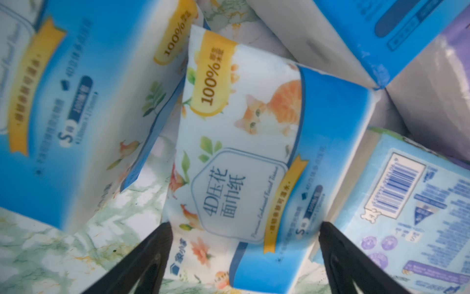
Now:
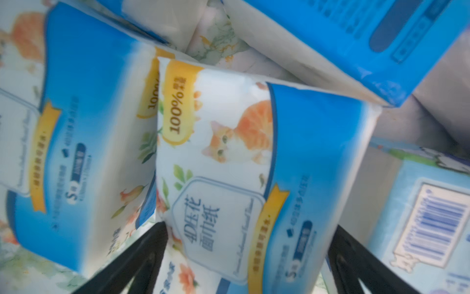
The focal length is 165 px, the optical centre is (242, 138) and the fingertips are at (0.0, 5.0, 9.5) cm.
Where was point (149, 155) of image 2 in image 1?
[150, 109]
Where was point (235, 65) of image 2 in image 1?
[241, 35]
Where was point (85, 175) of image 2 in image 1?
[87, 114]
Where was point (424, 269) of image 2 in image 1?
[383, 220]
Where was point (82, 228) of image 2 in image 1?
[74, 176]
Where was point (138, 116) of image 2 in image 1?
[155, 60]
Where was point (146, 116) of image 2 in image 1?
[161, 63]
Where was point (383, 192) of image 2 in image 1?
[363, 160]
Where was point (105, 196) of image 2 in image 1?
[107, 142]
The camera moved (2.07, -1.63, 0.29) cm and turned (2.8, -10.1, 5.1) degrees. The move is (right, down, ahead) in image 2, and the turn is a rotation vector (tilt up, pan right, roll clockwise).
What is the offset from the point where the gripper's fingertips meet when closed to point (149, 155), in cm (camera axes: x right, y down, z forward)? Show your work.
Same point in image 1: (150, 109)
Lens distortion: small
Corrected for the turn = (150, 109) rotated by (-2.8, 10.1, -5.1) degrees = (184, 126)
Parallax in x = 184 - 149 = 35 px
Pixels from centre = 184 - 242 = -58 px
Depth = (focal length * move right - pixels from centre * move ahead) / parallax = (165 * 2.07 - (-58) * 0.29) / 35 = (341.55 - (-16.82)) / 35 = 358.37 / 35 = 10.2 cm
Right of the camera = (x - centre x) * depth / focal length = (149 - 242) * 10.2 / 165 = -5.7 cm
Down from the camera = (y - centre y) * depth / focal length = (155 - 138) * 10.2 / 165 = 1.1 cm
From the fingertips = (right, down, depth) - fingertips = (-5.7, 1.1, 10.2) - (0.0, 5.0, 9.5) = (-5.7, -3.9, 0.7) cm
Between the fingers? no
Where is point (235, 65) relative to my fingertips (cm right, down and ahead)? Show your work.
Same point in image 1: (241, 35)
Lens distortion: small
Corrected for the turn = (241, 35) rotated by (-2.8, 10.1, -5.1) degrees = (261, 44)
Parallax in x = 261 - 235 = 26 px
Pixels from centre = 261 - 242 = 19 px
Depth = (focal length * move right - pixels from centre * move ahead) / parallax = (165 * 2.07 - 19 * 0.29) / 26 = (341.55 - 5.51) / 26 = 336.04 / 26 = 12.9 cm
Right of the camera: about -0.6 cm
Down from the camera: about -5.3 cm
From the fingertips = (right, down, depth) - fingertips = (-0.6, -5.3, 12.9) - (0.0, 5.0, 9.5) = (-0.6, -10.3, 3.4) cm
Between the fingers? no
